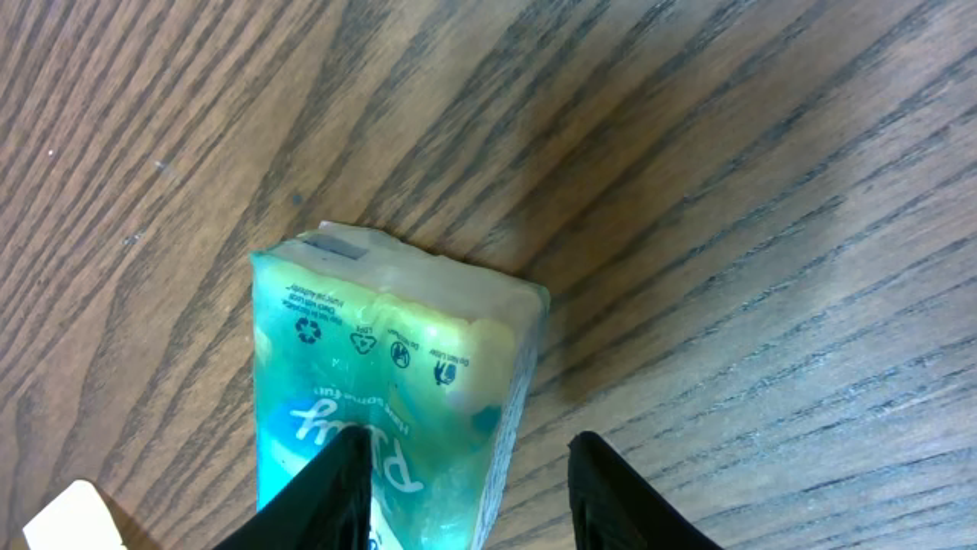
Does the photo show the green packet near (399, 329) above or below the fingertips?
above
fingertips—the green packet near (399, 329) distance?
roughly 3.2 centimetres
